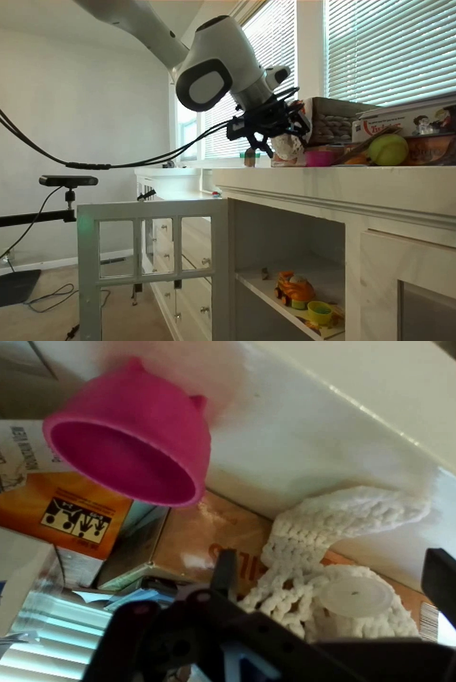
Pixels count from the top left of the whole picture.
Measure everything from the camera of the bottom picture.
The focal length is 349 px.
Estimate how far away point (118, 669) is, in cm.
8.4
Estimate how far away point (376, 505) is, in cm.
17.4
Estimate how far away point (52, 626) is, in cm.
43.9
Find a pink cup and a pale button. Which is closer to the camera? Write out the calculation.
Pink cup: at (150, 408), depth ≈ 11.6 cm
Pale button: at (355, 597), depth ≈ 17.3 cm
Comparison: 11.6 < 17.3
Closer: pink cup
